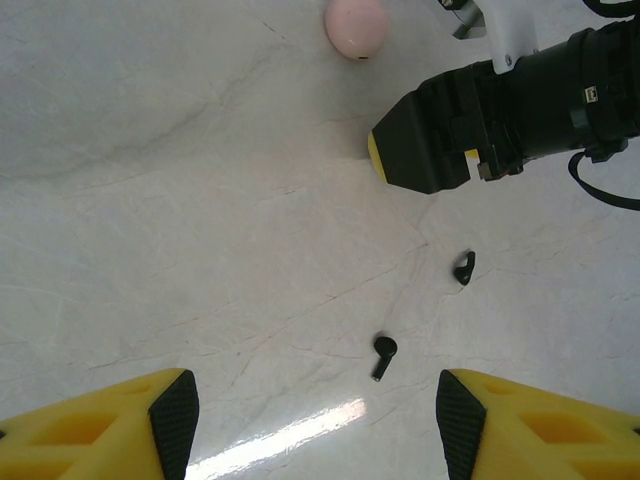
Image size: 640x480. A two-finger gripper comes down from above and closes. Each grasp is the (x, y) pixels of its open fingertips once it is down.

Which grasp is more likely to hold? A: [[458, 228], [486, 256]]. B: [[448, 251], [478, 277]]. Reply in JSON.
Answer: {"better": "B", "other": "misses"}

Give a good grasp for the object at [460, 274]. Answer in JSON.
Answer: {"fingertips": [[445, 254], [477, 283]]}

